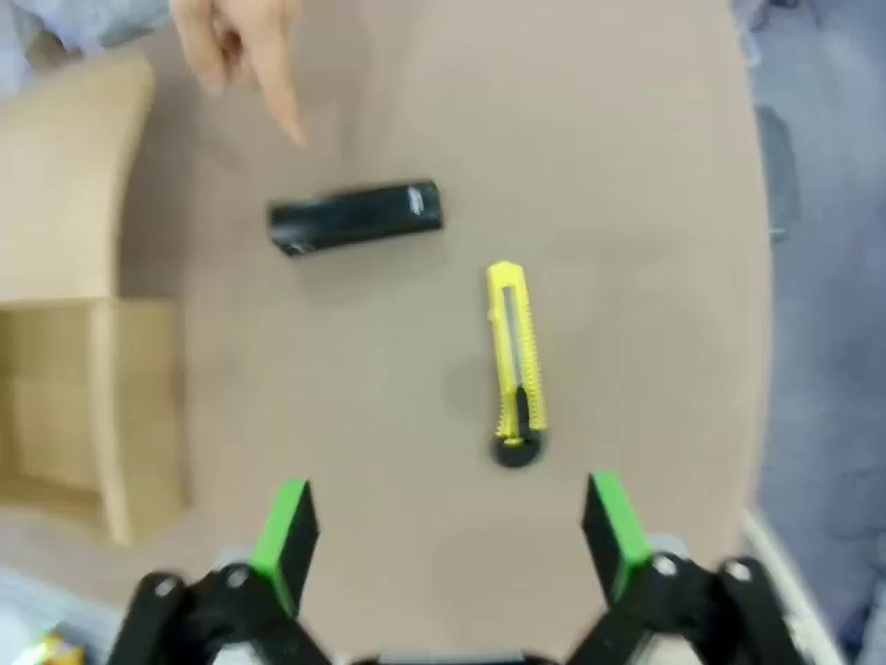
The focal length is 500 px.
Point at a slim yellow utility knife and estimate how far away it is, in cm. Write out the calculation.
Pixel: (521, 421)
Endpoints: (514, 263), (520, 465)
Span in the image = sqrt((520 - 514)^2 + (465 - 263)^2) = 202 px
Actual span ≈ 14.6 cm
Distance = focal length * actual span / span in the image = 500 * 14.6 / 202 = 36.1 cm
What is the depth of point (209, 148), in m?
0.365
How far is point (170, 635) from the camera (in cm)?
8.6
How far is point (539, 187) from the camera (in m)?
0.353
